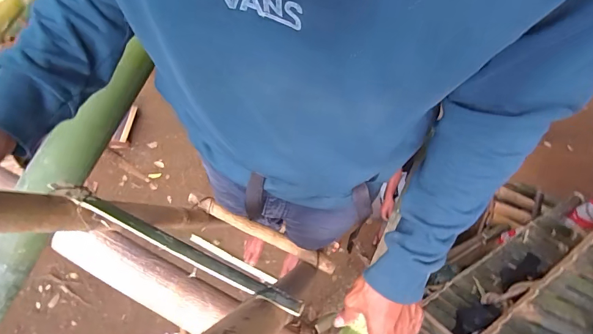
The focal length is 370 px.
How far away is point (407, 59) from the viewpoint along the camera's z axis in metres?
0.239

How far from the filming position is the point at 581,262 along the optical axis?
105.1 cm

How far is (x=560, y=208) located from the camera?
1.627 m

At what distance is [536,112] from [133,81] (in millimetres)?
542

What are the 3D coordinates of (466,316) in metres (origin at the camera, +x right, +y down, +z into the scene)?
(0.631, 0.554, 1.382)

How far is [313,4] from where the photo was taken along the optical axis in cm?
21.7

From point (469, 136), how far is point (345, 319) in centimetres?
27.8

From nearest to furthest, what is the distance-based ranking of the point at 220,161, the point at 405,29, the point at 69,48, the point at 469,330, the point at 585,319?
the point at 405,29 < the point at 69,48 < the point at 220,161 < the point at 585,319 < the point at 469,330

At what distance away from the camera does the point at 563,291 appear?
1015 millimetres

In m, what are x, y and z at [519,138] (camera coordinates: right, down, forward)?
(0.204, -0.026, 0.341)

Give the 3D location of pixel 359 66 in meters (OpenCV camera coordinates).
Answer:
(0.042, -0.066, 0.247)

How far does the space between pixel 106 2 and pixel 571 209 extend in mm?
1870

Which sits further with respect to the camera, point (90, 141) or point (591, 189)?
point (591, 189)

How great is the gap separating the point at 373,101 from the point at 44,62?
0.993 feet

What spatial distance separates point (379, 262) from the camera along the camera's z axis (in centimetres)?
44.3

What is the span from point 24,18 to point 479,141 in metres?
0.771

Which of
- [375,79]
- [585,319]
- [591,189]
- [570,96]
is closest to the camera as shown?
[375,79]

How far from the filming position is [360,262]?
106.81 inches

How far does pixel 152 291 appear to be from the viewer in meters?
0.553

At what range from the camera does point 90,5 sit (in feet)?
1.195

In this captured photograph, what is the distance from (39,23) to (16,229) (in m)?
0.207

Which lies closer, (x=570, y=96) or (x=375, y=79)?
(x=375, y=79)

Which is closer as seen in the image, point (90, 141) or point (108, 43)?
point (108, 43)
